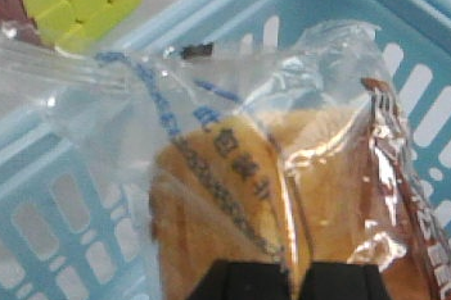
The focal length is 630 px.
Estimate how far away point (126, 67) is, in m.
0.177
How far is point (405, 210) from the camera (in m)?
0.168
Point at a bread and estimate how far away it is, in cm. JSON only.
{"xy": [283, 187], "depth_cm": 14.5}
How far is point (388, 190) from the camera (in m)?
0.167
